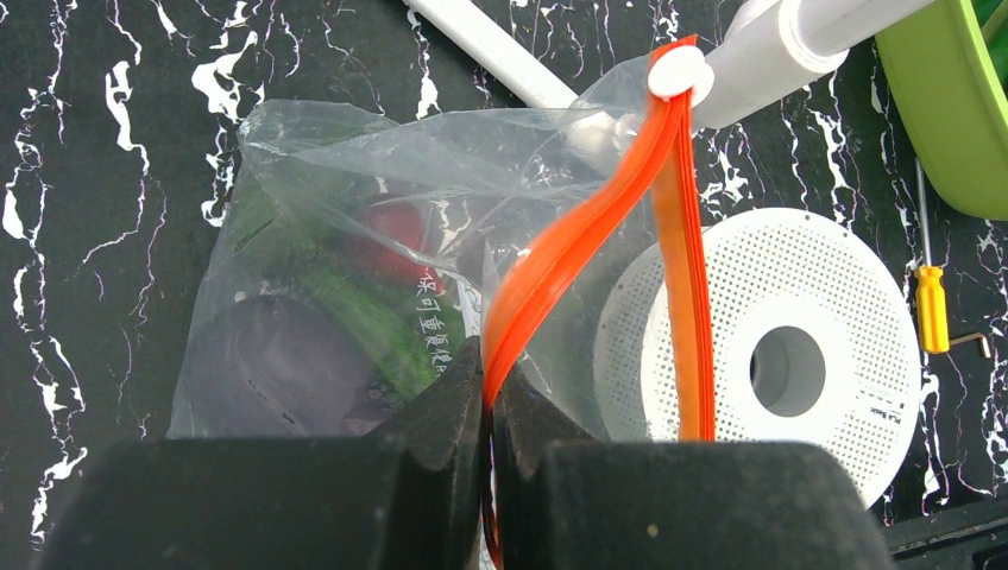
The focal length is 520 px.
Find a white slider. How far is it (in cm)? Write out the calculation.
Location: (680, 74)
Edges: (664, 53), (696, 105)
Apparent span = √((696 − 664)² + (105 − 53)²) = 61 px
Actual span ≈ 1.6 cm
Depth = focal length × actual span ÷ apparent span = 520 × 1.6 ÷ 61 = 13.6 cm
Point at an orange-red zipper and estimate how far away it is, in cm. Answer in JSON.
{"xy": [571, 244], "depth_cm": 11.4}
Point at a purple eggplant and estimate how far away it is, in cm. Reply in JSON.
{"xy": [254, 361], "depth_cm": 29.3}
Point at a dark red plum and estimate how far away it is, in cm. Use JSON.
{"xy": [398, 225], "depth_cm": 24.9}
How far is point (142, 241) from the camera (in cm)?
29.0
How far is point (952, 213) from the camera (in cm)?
43.0
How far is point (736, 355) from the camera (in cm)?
29.6
